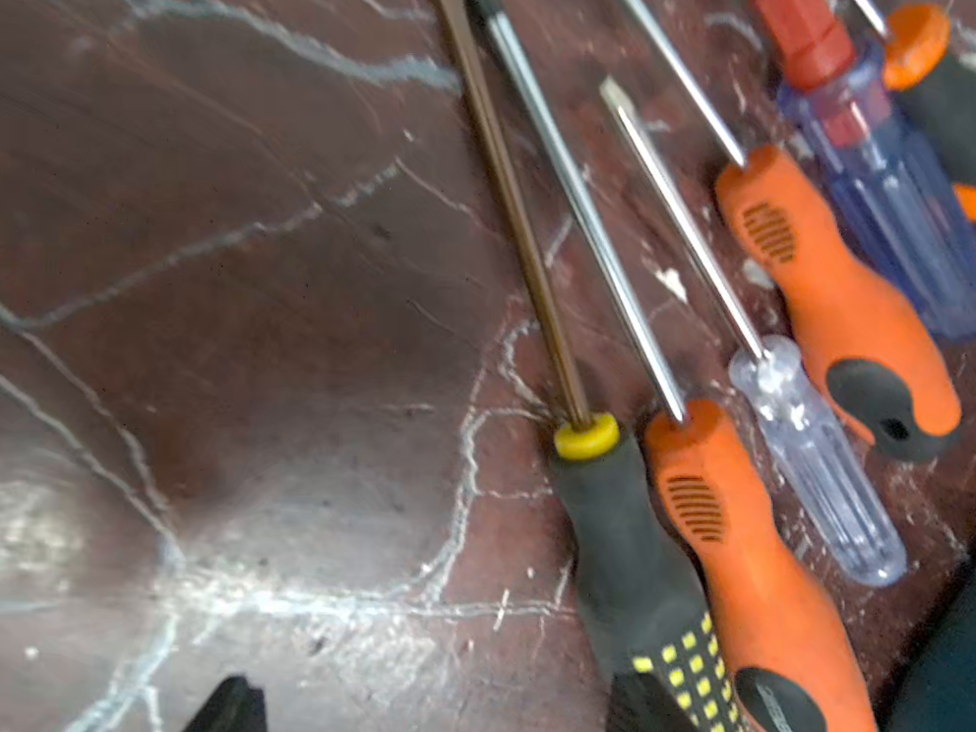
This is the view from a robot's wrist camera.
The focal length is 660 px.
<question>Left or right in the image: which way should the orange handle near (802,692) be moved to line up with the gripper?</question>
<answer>Left.</answer>
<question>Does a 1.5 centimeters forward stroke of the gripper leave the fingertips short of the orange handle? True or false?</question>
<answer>True.</answer>
